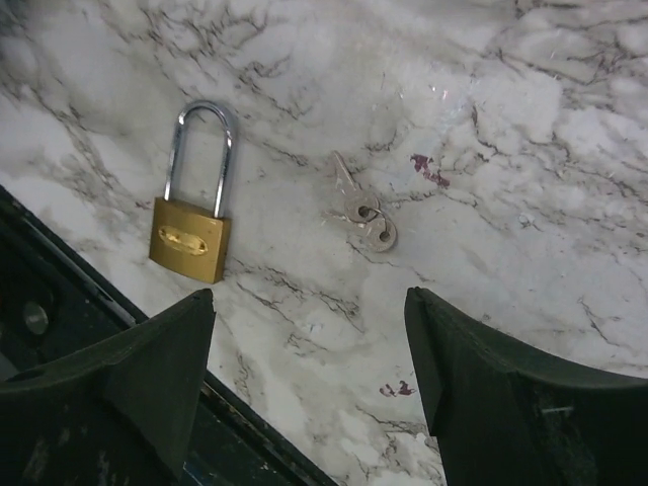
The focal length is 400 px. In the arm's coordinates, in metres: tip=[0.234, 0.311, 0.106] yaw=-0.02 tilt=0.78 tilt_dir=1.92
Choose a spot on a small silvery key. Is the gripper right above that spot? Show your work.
Small silvery key: at (362, 218)
Going straight down, the gripper lands at: (371, 256)
Offset right in the picture ≈ -0.004 m
Offset up in the picture ≈ 0.023 m
Picture right, in the arm's axes = (cos(yaw), sin(yaw)) = (cos(-0.02), sin(-0.02)) = (1.000, -0.020)
Picture up, in the arm's axes = (-sin(yaw), cos(yaw)) = (0.020, 1.000)
Move = offset right * picture right + offset up * picture up = -0.004 * (1.000, -0.020) + 0.023 * (0.020, 1.000) = (-0.004, 0.023) m
Goal = tip + move = (0.234, 0.311) + (-0.004, 0.023) = (0.230, 0.334) m
Length of the move = sqrt((-0.004)^2 + 0.023^2) = 0.023 m
Lined up (within 0.02 m)? 0.023 >= 0.02, so no
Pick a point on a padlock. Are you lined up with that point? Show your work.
Padlock: at (189, 235)
Going straight down, the gripper lands at: (371, 256)
Offset right in the picture ≈ -0.117 m
Offset up in the picture ≈ 0.012 m
Picture right, in the arm's axes = (cos(yaw), sin(yaw)) = (cos(-0.02), sin(-0.02)) = (1.000, -0.020)
Picture up, in the arm's axes = (-sin(yaw), cos(yaw)) = (0.020, 1.000)
Move = offset right * picture right + offset up * picture up = -0.117 * (1.000, -0.020) + 0.012 * (0.020, 1.000) = (-0.117, 0.014) m
Goal = tip + move = (0.234, 0.311) + (-0.117, 0.014) = (0.117, 0.325) m
Length of the move = sqrt((-0.117)^2 + 0.014^2) = 0.118 m
Lined up (within 0.02 m)? 0.118 >= 0.02, so no
